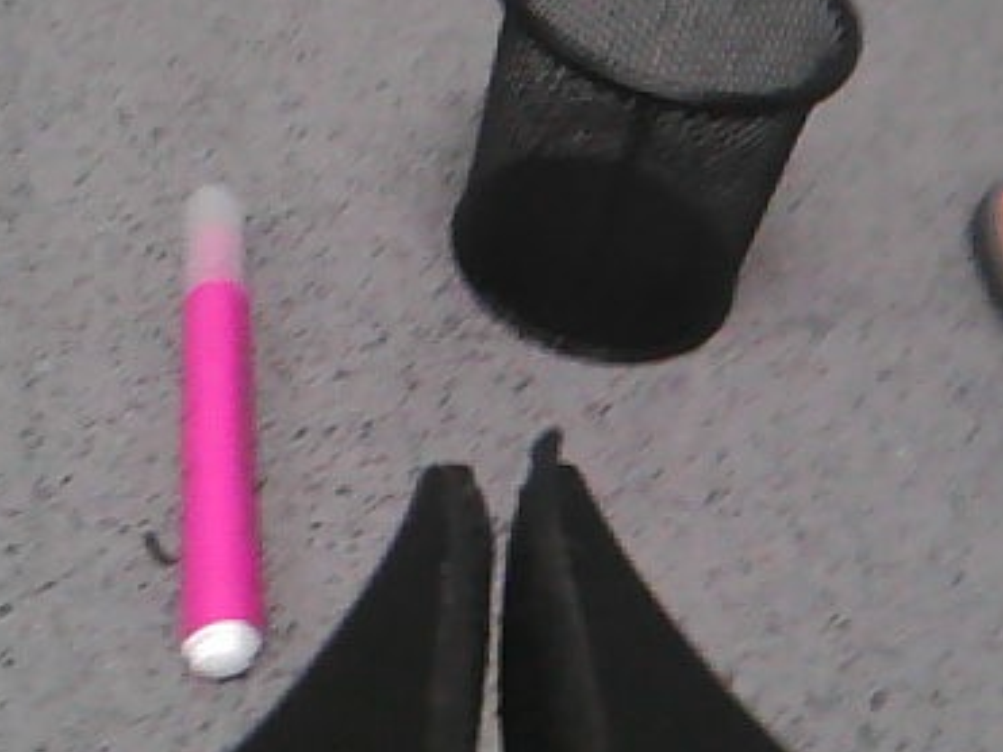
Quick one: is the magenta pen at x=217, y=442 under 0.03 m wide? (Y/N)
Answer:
Y
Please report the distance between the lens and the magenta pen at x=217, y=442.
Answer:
0.296 m
